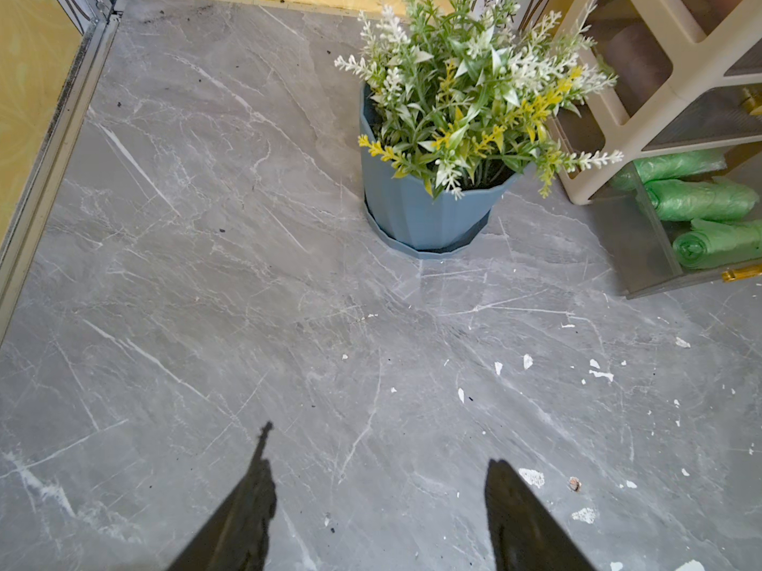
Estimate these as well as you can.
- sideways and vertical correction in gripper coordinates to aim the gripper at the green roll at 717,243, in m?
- 0.330 m right / 0.041 m down
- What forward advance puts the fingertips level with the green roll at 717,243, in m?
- 0.260 m
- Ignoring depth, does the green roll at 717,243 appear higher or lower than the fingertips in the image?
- higher
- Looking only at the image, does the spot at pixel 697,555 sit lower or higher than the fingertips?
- lower
